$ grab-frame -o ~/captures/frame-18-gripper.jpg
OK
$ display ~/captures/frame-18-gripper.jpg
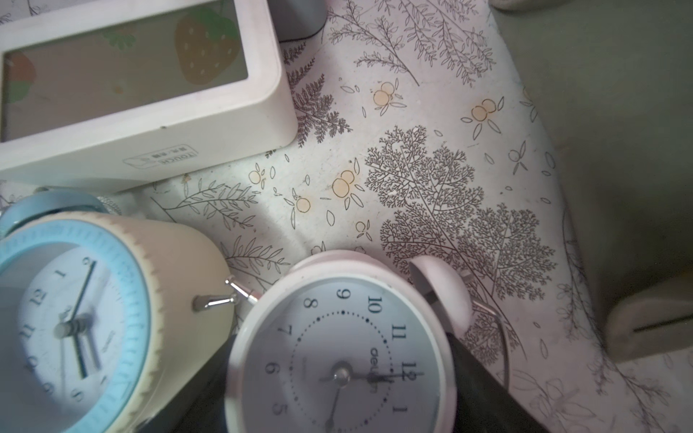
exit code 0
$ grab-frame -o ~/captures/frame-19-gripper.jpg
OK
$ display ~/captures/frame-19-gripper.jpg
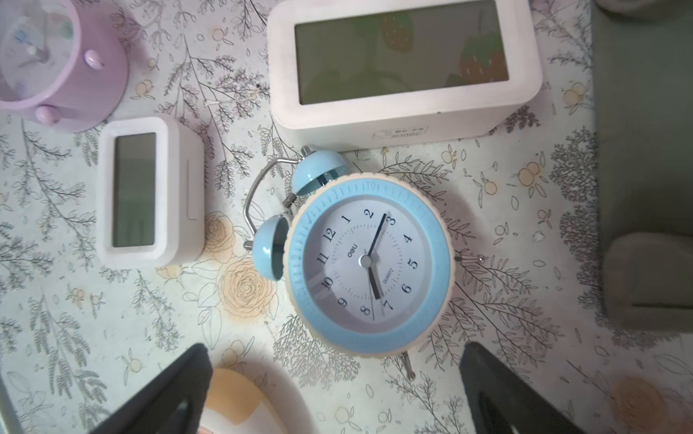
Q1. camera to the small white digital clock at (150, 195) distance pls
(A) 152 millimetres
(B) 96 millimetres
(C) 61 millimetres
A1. (A)

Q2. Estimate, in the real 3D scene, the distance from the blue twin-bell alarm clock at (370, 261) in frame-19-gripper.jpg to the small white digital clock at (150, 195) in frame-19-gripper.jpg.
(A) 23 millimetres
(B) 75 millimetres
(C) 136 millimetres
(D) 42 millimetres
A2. (C)

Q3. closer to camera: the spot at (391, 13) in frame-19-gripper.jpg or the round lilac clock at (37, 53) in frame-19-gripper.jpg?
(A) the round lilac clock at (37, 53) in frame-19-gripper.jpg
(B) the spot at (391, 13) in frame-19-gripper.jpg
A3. (B)

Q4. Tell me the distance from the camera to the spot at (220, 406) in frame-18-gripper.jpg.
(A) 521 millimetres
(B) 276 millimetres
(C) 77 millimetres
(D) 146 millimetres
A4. (C)

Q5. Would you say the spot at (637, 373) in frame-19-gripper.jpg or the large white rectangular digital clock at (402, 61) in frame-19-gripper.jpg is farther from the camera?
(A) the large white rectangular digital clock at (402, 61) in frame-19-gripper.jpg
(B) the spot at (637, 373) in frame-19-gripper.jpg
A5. (B)

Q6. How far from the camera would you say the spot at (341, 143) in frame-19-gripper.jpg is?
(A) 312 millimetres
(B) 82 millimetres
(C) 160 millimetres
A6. (C)

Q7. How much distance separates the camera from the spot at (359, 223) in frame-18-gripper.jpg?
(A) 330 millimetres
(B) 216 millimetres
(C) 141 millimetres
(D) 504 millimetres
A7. (C)

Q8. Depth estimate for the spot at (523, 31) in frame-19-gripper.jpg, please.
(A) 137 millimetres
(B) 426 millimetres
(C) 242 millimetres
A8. (A)

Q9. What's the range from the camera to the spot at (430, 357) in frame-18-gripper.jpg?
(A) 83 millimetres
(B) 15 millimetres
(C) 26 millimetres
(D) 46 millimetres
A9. (A)

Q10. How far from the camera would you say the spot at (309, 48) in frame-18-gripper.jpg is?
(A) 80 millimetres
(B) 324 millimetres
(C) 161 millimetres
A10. (C)

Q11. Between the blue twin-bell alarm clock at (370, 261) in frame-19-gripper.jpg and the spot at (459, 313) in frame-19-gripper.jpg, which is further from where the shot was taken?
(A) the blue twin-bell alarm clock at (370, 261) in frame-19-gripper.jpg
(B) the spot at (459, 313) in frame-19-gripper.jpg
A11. (B)

